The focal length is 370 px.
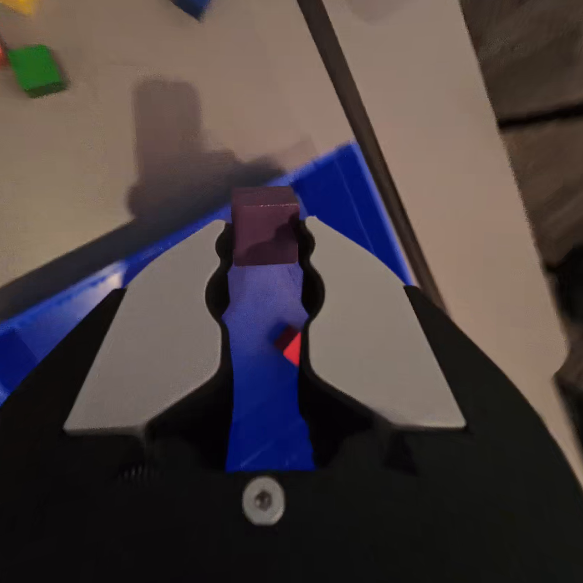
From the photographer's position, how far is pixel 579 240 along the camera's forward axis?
1670mm

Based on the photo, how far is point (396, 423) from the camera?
69 millimetres

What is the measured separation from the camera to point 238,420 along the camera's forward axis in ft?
1.207

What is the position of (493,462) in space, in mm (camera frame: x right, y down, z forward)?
(31, 26, 65)

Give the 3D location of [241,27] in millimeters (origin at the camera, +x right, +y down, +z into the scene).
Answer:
(-43, -228, 284)

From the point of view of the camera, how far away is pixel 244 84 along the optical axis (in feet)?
0.972

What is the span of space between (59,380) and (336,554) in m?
0.057

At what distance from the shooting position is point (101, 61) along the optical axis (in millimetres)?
250

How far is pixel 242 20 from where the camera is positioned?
28.2cm

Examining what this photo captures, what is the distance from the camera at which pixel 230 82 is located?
0.291m

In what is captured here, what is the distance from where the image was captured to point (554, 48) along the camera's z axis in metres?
1.388

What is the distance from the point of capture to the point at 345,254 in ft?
0.355

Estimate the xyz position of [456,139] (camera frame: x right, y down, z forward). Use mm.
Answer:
(182, -174, 401)
